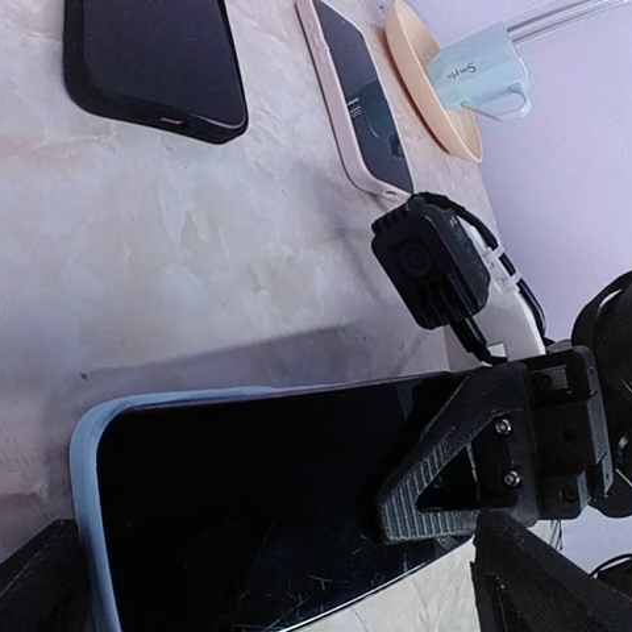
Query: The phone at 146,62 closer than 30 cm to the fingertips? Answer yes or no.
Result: yes
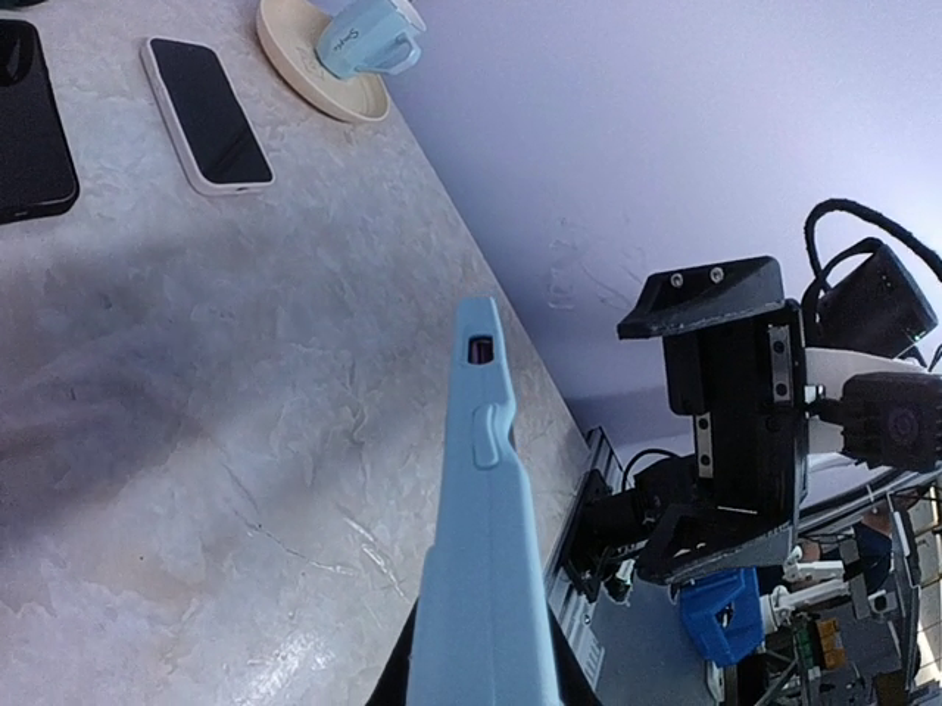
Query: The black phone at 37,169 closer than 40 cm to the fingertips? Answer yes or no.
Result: yes
